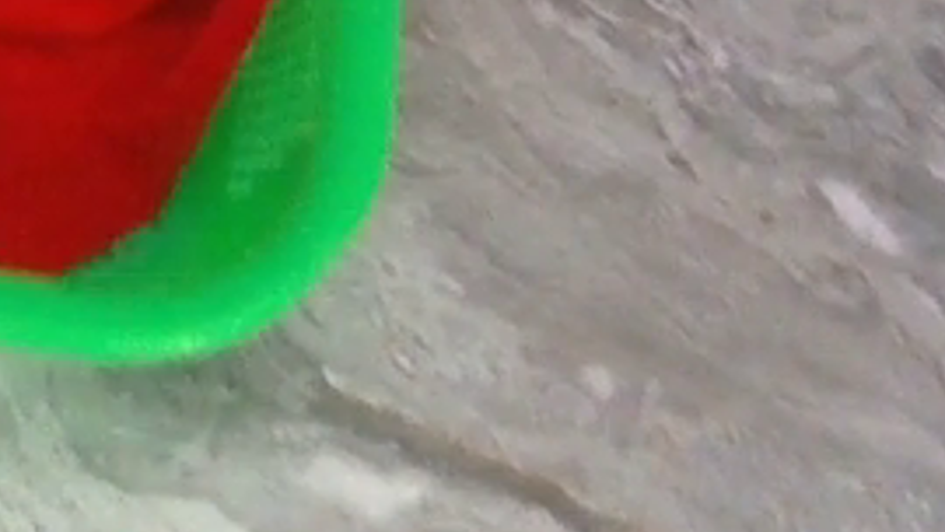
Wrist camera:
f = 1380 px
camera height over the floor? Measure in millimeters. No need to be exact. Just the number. 398
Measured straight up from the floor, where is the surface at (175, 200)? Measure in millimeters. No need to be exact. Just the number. 17
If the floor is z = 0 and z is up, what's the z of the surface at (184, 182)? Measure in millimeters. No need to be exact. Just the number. 19
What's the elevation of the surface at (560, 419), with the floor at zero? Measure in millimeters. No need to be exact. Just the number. 0
